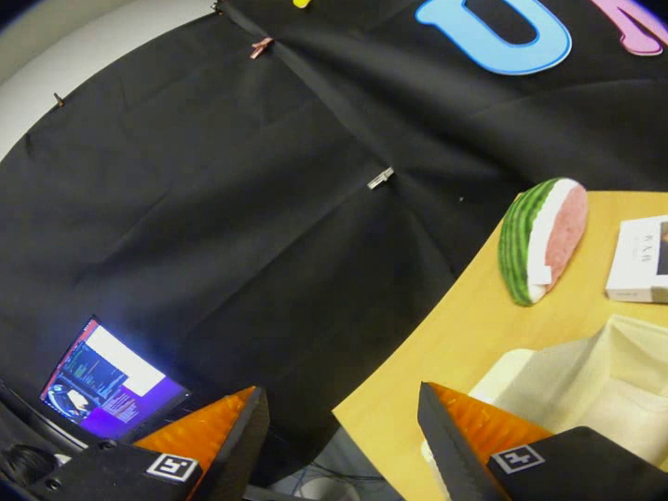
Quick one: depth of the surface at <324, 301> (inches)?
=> It's about 38.8 in away.
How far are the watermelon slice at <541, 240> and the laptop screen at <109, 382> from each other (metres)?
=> It comes to 1.080 m.
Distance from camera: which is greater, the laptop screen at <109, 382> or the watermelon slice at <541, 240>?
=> The laptop screen lies farther out.
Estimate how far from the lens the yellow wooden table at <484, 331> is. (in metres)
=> Roughly 0.499 m.
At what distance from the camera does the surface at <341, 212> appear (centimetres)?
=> Close to 98.7 cm.
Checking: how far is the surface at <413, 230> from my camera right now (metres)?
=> Close to 1.060 m.
